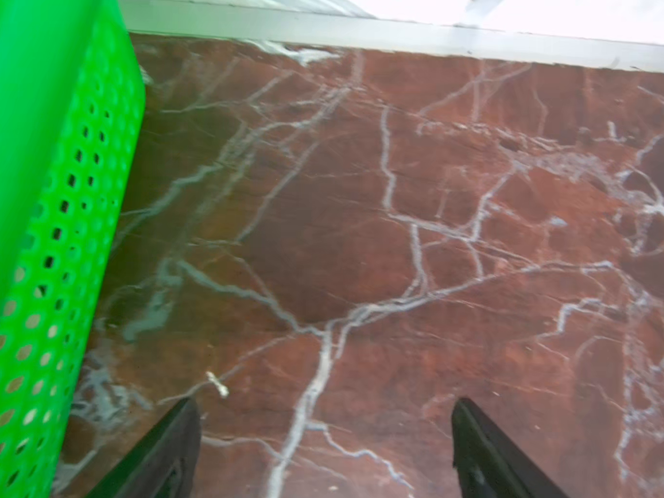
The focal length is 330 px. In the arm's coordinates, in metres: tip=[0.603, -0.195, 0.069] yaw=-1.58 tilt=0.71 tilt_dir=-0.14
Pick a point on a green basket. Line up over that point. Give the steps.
Green basket: pixel (3, 85)
Spot straight below the gripper: (310, 386)
Error right in the image ≈ -0.074 m
Error up in the image ≈ 0.074 m
Image right, in the arm's axes = (cos(yaw), sin(yaw)) = (cos(-1.58), sin(-1.58)) = (-0.009, -1.000)
Image up, in the arm's axes = (-sin(yaw), cos(yaw)) = (1.000, -0.009)
Move = error right × image right + error up × image up = -0.074 × (-0.009, -1.000) + 0.074 × (1.000, -0.009) = (0.075, 0.073) m
New position = tip + move = (0.603, -0.195) + (0.075, 0.073) = (0.678, -0.122) m
Distance to move = √(0.075² + 0.073²) = 0.105 m
Lined up already (within 0.02 m)? 0.105 ≥ 0.02, so no
